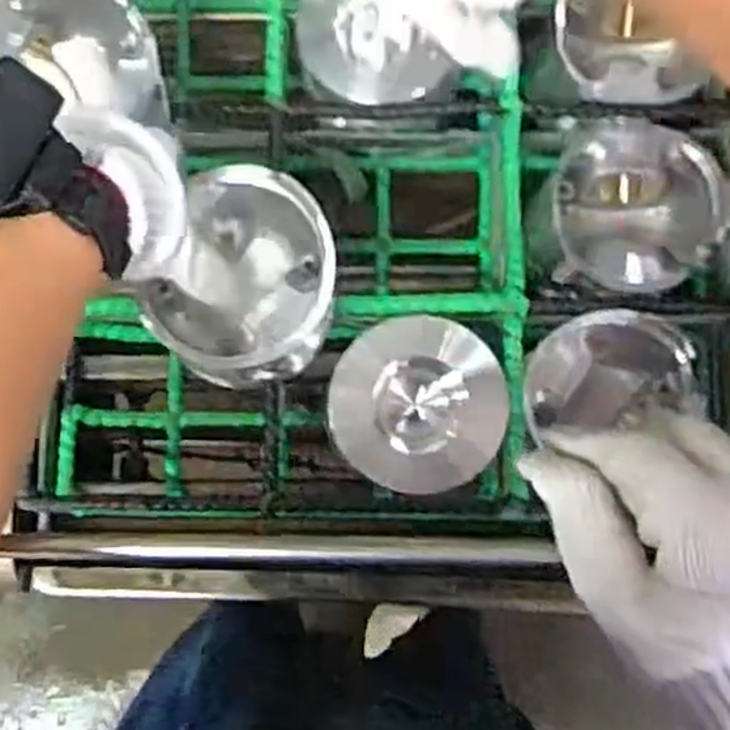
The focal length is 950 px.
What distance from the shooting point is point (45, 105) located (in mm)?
388

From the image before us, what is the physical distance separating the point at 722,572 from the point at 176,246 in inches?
11.51

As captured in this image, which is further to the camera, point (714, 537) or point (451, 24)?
point (451, 24)

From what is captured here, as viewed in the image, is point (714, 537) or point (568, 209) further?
point (568, 209)

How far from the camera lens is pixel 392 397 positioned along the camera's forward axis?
0.614 metres

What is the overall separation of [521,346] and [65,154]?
325 millimetres

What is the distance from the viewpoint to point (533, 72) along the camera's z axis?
703 mm

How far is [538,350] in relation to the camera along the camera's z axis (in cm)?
61.6

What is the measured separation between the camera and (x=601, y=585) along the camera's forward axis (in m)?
0.350

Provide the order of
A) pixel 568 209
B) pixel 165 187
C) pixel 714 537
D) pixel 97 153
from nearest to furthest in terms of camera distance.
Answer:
pixel 714 537 < pixel 97 153 < pixel 165 187 < pixel 568 209

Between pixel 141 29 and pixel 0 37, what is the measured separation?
0.081m

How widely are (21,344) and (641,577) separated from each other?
0.832 feet

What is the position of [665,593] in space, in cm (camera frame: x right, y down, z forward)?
(10.4, 8.0, 34.0)

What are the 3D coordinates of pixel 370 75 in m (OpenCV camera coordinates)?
(0.002, -0.202, 0.677)

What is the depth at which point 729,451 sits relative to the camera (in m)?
0.355

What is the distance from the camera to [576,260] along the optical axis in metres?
0.648

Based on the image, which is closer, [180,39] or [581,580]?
[581,580]

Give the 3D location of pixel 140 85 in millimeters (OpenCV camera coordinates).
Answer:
(-128, -158, 534)

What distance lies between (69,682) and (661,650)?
1145 mm

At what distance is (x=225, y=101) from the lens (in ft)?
2.441

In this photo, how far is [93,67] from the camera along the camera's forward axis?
53.0 cm

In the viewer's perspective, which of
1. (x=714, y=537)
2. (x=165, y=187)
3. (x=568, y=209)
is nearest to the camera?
(x=714, y=537)
